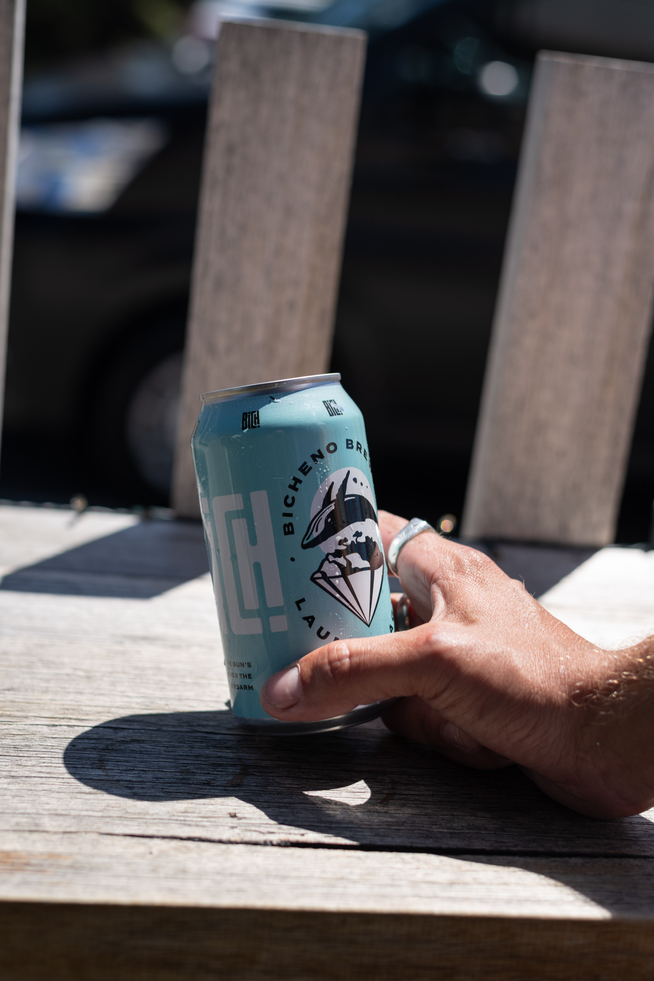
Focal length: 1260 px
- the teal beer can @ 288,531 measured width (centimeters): 6.1
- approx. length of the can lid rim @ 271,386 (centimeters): 5.1
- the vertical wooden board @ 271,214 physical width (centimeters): 8.3
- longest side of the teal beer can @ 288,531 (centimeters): 12.4
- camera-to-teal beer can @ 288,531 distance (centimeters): 44.0
